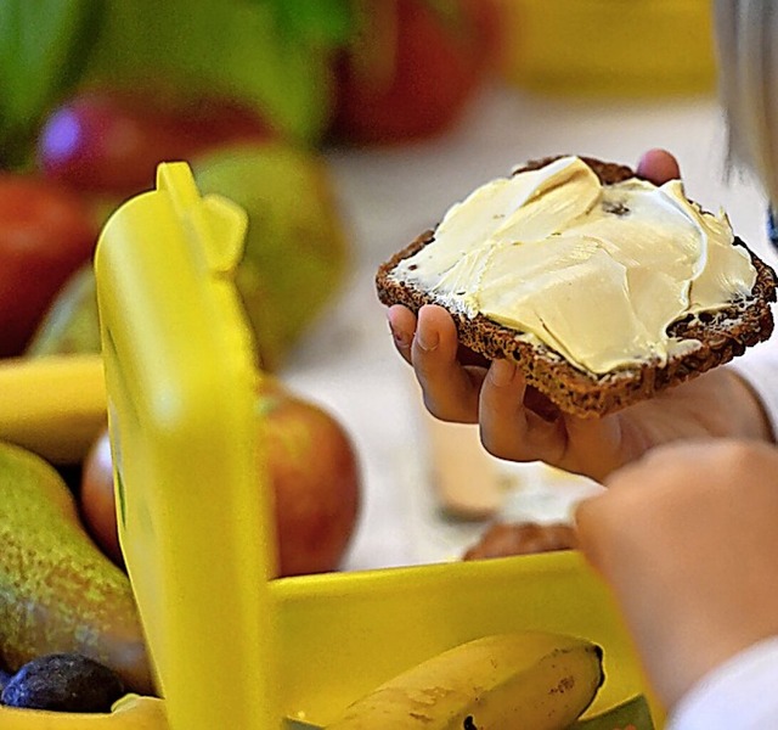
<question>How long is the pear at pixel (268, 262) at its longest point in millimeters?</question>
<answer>118 millimeters</answer>
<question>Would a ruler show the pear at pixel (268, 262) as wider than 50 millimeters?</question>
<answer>yep</answer>
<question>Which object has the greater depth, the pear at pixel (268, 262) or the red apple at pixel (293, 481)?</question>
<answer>the pear</answer>
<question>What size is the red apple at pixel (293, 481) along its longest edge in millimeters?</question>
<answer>79 millimeters</answer>
